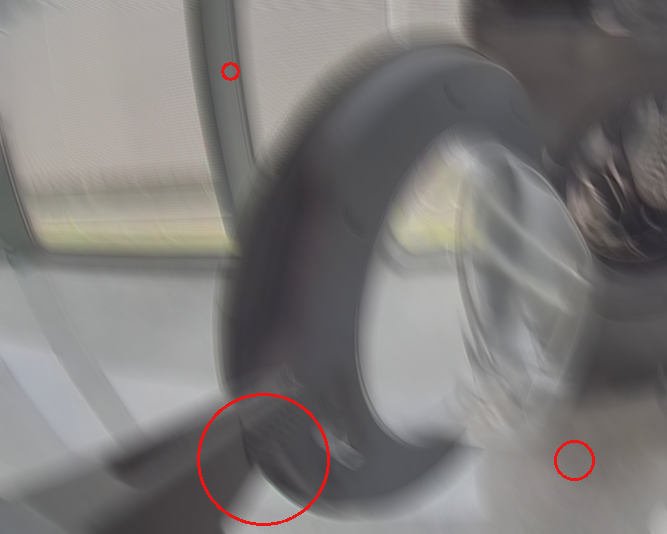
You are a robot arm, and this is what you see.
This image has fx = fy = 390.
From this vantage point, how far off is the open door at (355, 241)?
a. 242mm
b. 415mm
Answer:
a
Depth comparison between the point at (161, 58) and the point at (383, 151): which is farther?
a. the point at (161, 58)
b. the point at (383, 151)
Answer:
a
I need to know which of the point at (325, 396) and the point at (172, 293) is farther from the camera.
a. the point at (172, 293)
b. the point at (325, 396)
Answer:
a
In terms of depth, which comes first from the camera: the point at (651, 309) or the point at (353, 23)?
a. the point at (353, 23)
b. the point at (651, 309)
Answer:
b
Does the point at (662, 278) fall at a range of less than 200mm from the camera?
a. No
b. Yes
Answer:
a
